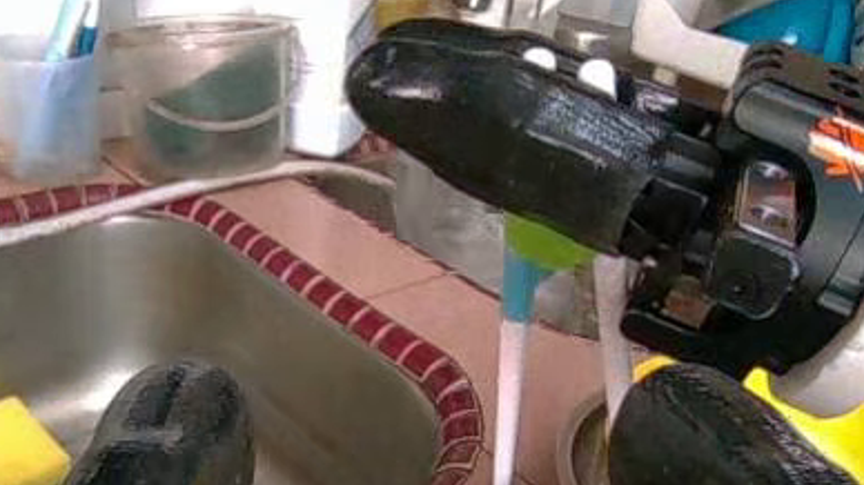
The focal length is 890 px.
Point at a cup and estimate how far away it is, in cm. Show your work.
Position in the image: (41, 103)
Endpoints: (26, 36), (26, 179)
Size in pixels = 179 - 36 = 143 px
Physical size: about 9.1 cm
Distance = focal length * physical size / size in pixels = 890 * 9.1 / 143 = 56.6 cm
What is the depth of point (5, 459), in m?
0.526
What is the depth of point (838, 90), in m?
0.160
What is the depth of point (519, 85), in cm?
16.9
